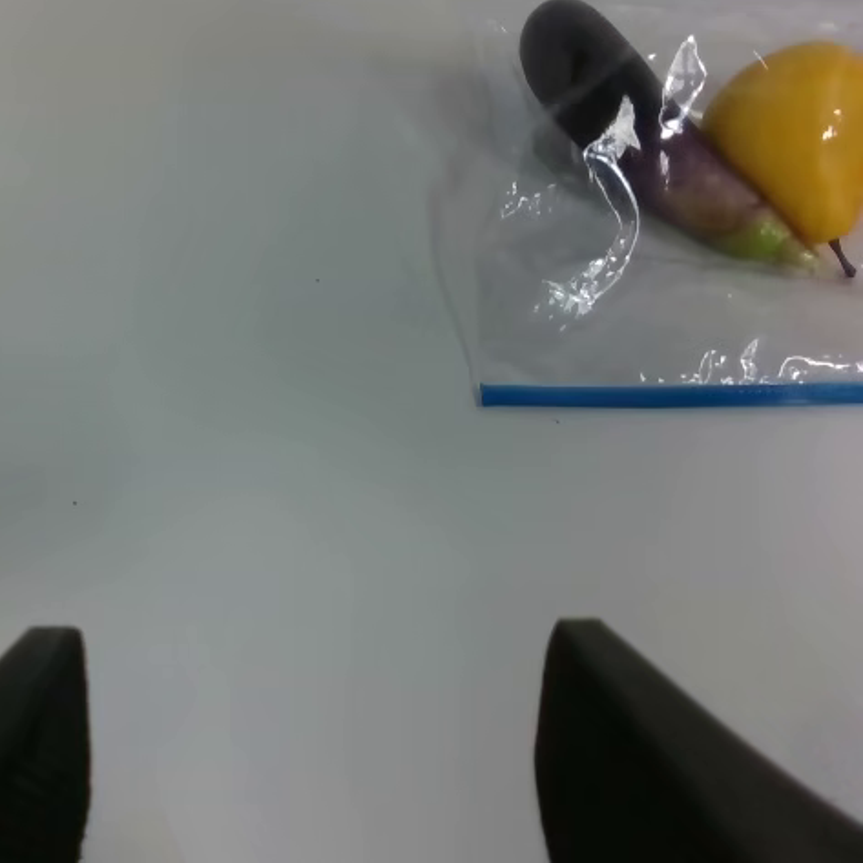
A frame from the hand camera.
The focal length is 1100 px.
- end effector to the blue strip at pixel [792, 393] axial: 0.30 metres
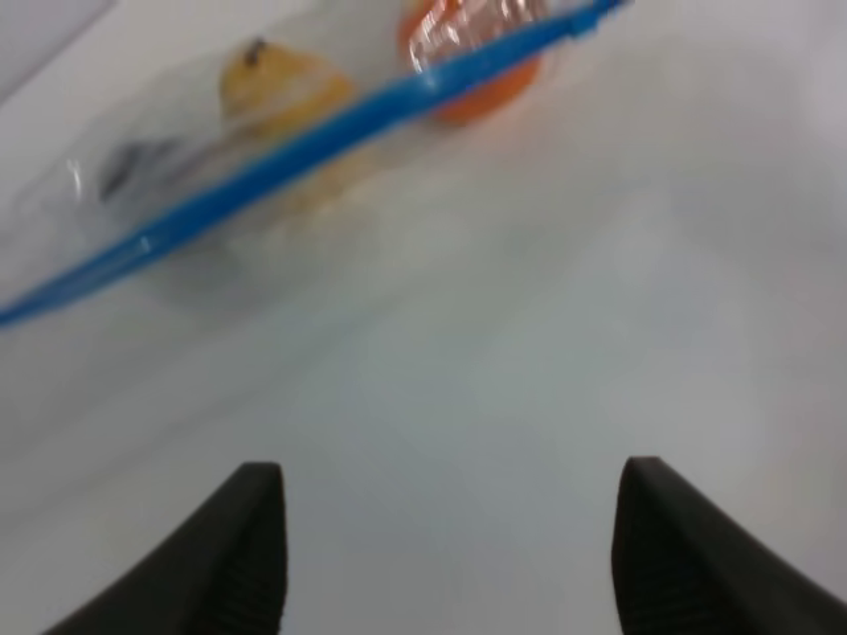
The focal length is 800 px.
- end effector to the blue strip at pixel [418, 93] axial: 0.15 metres
